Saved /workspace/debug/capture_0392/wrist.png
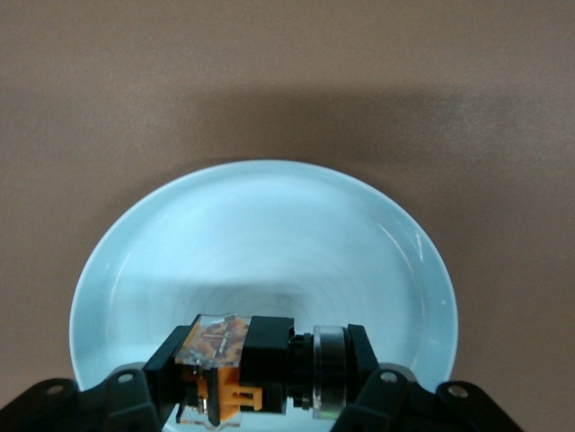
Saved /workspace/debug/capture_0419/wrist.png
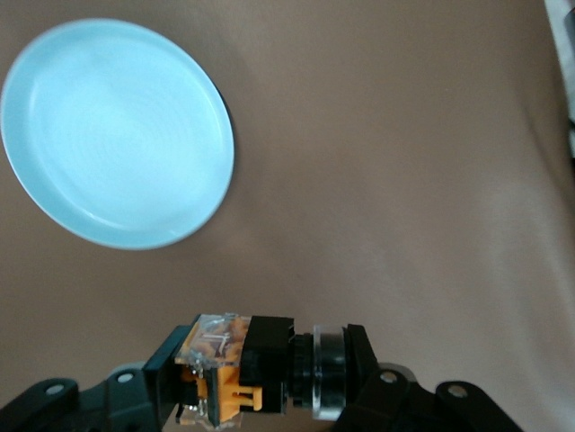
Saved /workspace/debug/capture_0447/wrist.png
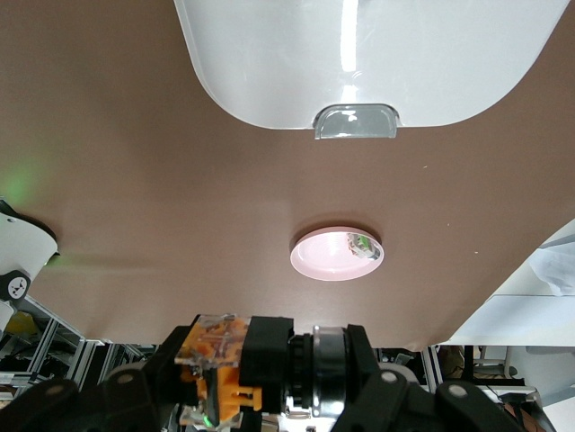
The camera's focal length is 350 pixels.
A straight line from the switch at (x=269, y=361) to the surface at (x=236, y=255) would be 60 cm long.
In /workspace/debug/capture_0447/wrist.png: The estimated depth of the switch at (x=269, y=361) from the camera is 12 cm.
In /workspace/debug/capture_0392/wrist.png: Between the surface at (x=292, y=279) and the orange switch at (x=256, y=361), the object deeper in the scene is the surface at (x=292, y=279).
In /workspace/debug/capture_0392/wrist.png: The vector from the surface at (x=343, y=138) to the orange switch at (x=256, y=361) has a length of 10 cm.
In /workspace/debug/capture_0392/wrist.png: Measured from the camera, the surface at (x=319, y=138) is 16 cm away.
